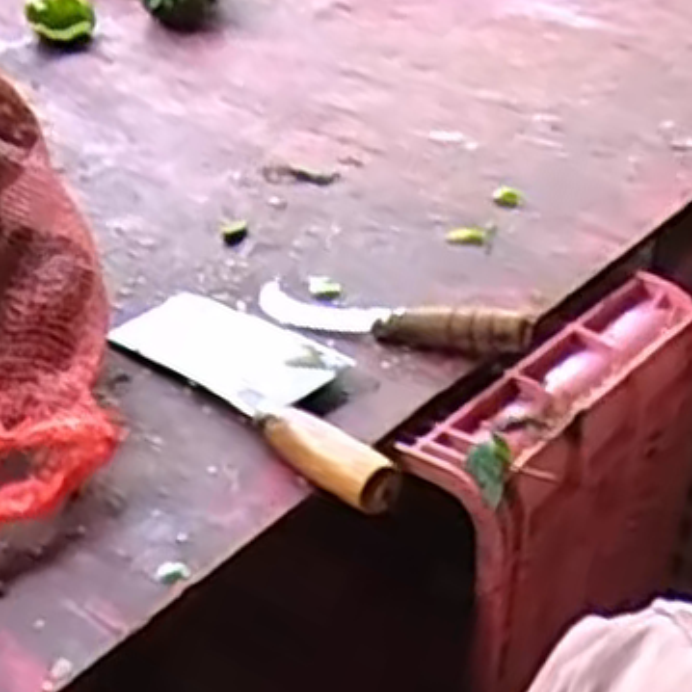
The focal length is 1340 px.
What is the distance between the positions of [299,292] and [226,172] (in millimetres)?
201

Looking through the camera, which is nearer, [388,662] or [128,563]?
[128,563]

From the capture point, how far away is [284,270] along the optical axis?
951 millimetres

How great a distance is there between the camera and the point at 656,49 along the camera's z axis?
127.7 centimetres

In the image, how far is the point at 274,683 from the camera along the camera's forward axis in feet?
3.88

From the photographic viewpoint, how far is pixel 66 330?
0.81m

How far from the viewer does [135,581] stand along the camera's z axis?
2.259 ft

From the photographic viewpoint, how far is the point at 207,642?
1.18 meters

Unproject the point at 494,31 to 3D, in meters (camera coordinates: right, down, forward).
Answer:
(0.143, -0.305, 1.329)

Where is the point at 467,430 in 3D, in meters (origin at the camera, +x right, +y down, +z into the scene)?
(0.073, 0.052, 0.825)

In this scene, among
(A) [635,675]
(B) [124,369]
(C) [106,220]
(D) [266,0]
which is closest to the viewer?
(A) [635,675]

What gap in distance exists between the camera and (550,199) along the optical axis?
1025 millimetres

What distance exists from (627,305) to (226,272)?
0.911ft

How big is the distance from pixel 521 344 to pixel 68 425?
28.9 centimetres

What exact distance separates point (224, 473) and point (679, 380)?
14.41 inches

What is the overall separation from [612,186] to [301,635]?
18.60 inches

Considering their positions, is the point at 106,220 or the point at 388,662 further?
the point at 388,662

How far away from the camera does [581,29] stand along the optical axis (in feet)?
4.32

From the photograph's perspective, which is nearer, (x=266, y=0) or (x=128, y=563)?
(x=128, y=563)

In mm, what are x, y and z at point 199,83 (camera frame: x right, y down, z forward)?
(-137, -245, 1249)

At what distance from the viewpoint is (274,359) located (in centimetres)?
84.4

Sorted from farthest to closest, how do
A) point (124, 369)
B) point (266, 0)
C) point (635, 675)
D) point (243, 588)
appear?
point (266, 0) > point (243, 588) > point (124, 369) > point (635, 675)

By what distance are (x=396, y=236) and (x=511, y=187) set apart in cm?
11.4
